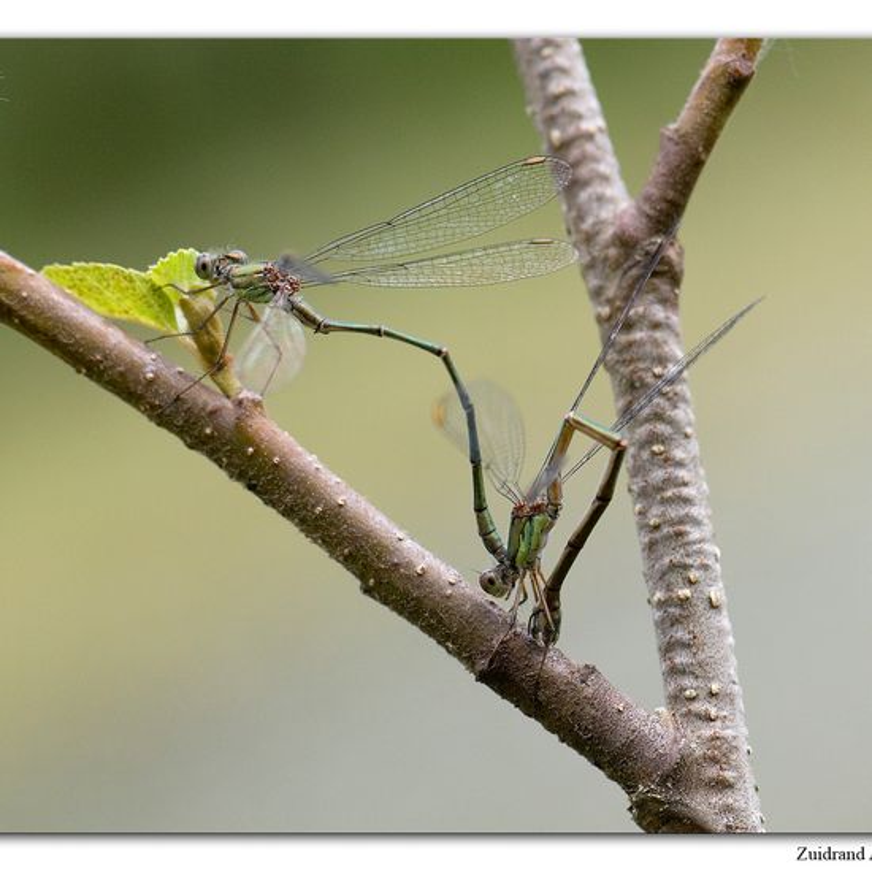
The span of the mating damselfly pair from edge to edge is 44 mm.
